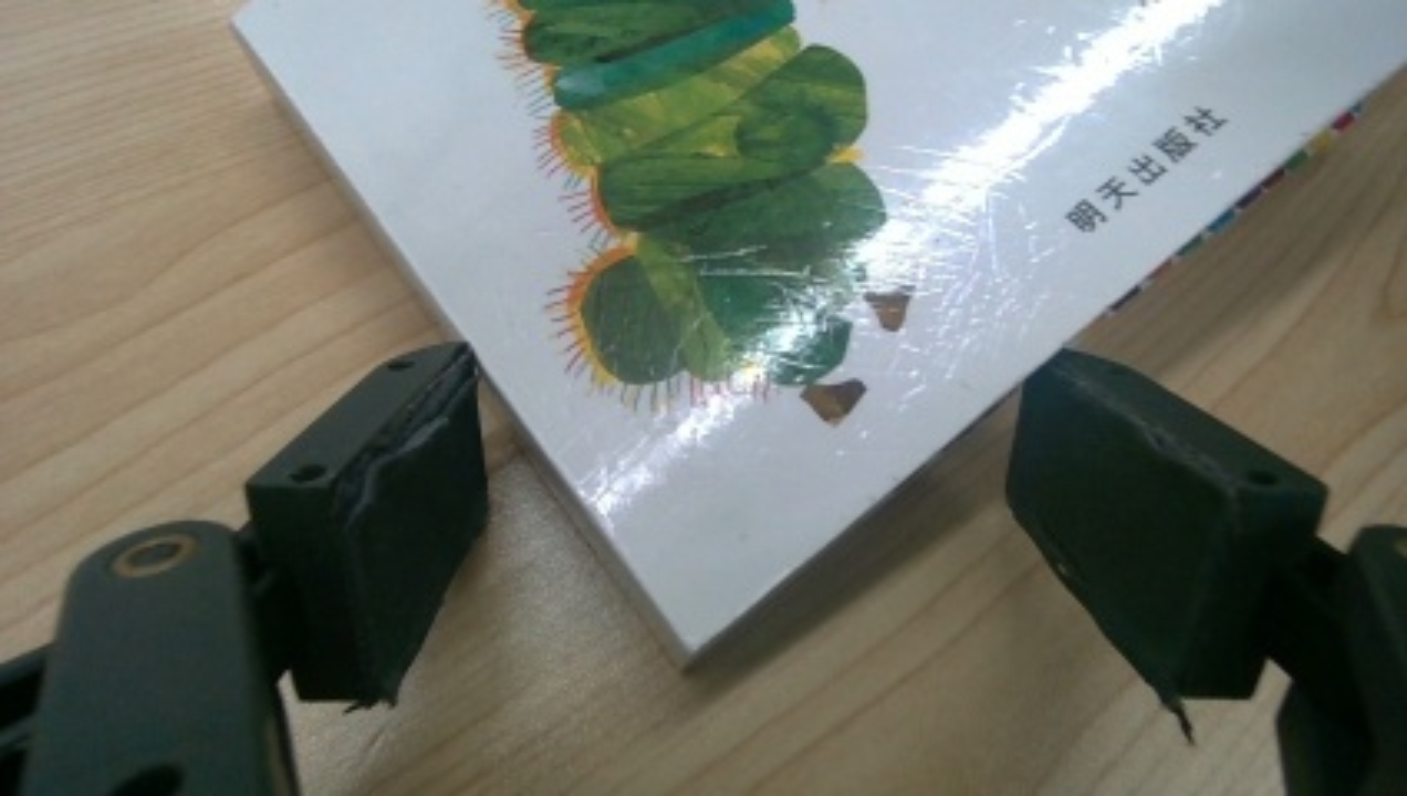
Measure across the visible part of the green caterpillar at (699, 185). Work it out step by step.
Physical span ≈ 3.4 cm
Edge pixels: (584, 204), (849, 162)
Span in the image = √((849 − 584)² + (204 − 162)²) = 268 px
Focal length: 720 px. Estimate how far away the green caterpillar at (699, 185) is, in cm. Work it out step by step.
Depth = focal length × physical span ÷ span in the image = 720 × 3.4 ÷ 268 = 9.1 cm
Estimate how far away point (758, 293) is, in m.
0.087
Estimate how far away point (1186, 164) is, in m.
0.091
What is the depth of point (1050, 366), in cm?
8.3
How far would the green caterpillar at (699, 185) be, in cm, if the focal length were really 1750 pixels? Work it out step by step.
Depth = focal length × physical span ÷ span in the image = 1750 × 3.4 ÷ 268 = 22.2 cm
